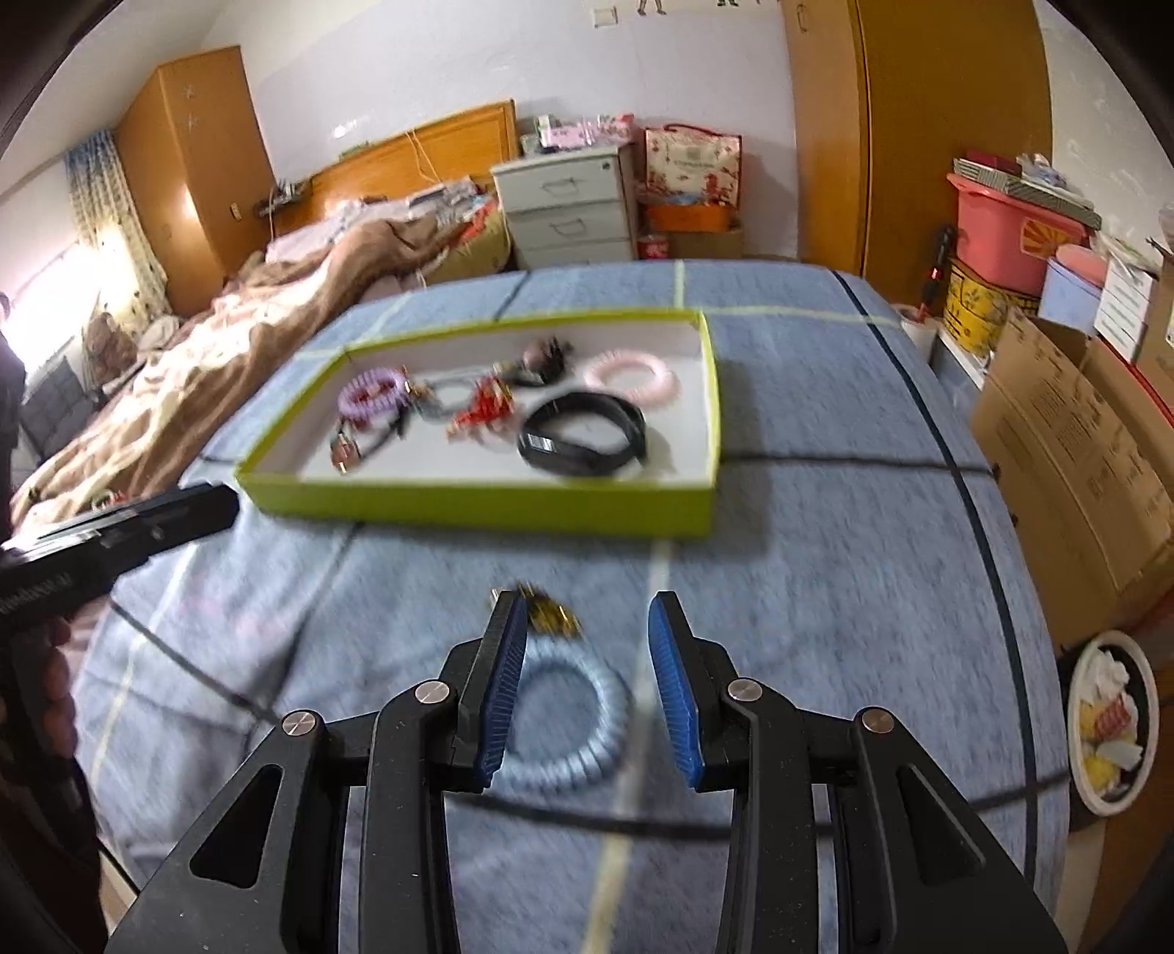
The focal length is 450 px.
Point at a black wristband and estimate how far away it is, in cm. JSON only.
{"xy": [556, 455], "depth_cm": 20.3}
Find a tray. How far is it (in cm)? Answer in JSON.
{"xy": [585, 505], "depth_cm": 17.4}
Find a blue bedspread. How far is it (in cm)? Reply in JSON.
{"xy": [858, 571], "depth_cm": 15.4}
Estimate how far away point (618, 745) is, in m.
0.13
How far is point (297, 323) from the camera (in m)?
0.71
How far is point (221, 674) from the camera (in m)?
0.16
